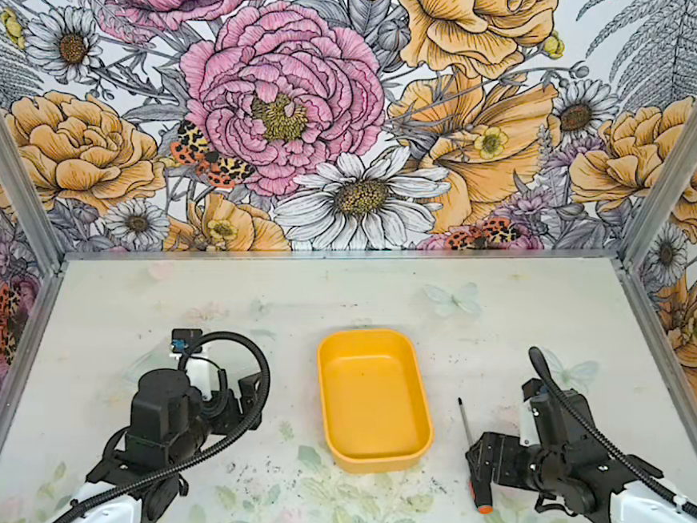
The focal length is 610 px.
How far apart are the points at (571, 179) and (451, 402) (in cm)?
49.2
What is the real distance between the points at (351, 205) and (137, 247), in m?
0.457
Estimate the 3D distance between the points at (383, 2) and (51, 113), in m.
0.579
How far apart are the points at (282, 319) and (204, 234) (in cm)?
26.3
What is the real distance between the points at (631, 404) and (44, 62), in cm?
111.2
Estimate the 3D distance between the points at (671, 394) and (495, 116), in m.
0.567
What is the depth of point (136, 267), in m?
1.237
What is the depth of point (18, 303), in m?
1.158
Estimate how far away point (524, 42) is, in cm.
94.8
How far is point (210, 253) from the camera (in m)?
1.274
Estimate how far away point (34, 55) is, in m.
0.955
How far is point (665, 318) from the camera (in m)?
1.181
